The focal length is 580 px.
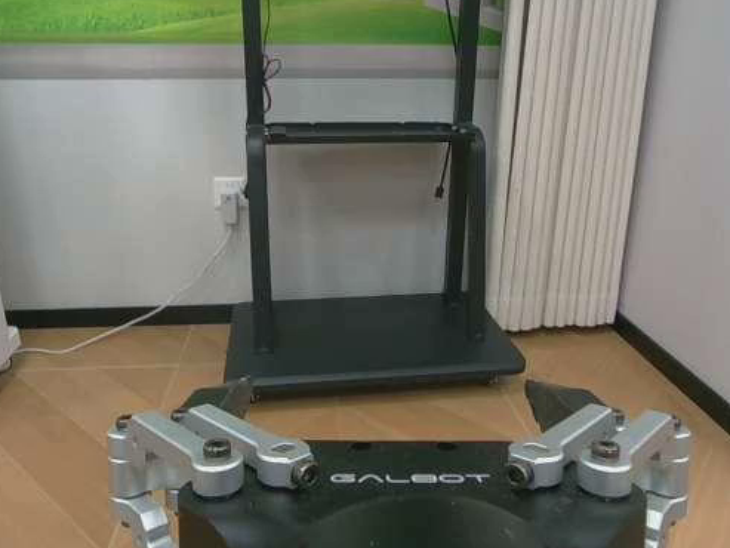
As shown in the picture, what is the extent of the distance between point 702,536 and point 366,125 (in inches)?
43.03

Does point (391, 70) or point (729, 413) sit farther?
point (391, 70)

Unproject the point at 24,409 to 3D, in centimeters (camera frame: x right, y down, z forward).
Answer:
(-76.6, 30.5, 130.0)

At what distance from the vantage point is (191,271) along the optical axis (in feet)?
5.421

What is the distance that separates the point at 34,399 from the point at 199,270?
524 millimetres

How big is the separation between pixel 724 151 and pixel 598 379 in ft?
1.970

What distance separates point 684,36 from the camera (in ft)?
4.377

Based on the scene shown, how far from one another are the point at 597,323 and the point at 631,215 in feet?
1.050

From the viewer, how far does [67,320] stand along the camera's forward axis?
1.658 m

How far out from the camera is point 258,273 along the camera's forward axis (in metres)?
1.347

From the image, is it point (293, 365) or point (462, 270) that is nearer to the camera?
point (293, 365)

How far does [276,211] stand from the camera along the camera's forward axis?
1.612 metres

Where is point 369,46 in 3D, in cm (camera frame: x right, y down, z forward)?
(1.2, -58.8, 147.9)

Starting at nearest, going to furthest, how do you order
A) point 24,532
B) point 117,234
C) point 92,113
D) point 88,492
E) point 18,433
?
point 24,532, point 88,492, point 18,433, point 92,113, point 117,234

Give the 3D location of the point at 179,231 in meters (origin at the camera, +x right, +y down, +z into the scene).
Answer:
(-0.514, -0.118, 1.606)

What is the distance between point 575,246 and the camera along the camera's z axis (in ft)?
5.179

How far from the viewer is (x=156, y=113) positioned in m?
1.483

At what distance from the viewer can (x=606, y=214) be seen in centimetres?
155.3

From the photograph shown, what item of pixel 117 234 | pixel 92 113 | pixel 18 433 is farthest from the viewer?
pixel 117 234

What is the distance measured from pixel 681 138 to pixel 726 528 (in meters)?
0.853

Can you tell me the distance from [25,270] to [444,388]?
118.8 centimetres

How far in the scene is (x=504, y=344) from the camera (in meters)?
1.435
